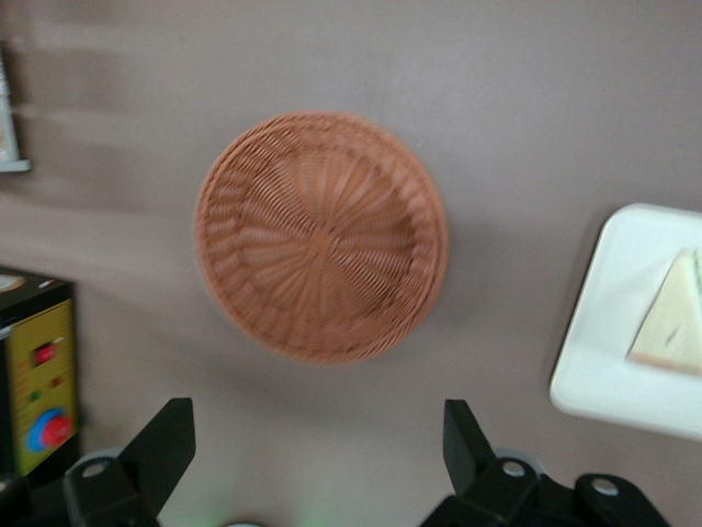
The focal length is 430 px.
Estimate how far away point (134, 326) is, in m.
0.612
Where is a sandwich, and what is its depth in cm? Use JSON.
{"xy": [671, 324], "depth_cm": 50.2}
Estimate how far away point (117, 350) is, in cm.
62.8
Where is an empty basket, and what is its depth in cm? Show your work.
Location: (320, 236)
Edges: (195, 237), (446, 237)
Size in the image = 446 - 195 = 251 px
True size ≈ 28.9 cm
Distance from the camera = focal length * true size / size in the image = 430 * 28.9 / 251 = 49.5 cm
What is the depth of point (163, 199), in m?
0.553
